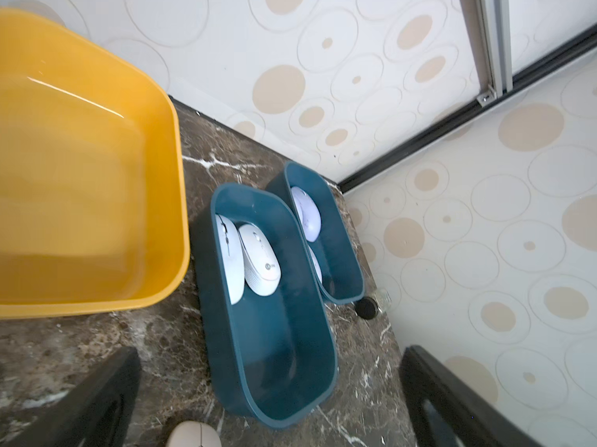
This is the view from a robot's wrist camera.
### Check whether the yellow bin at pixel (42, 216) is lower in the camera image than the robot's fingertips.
No.

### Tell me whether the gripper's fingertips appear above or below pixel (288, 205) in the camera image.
In the camera image, the gripper's fingertips are below pixel (288, 205).

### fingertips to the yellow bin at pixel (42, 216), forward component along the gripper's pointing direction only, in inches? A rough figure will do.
About 5 in along the axis.

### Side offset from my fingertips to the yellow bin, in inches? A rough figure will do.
Probably 8 in to the left.

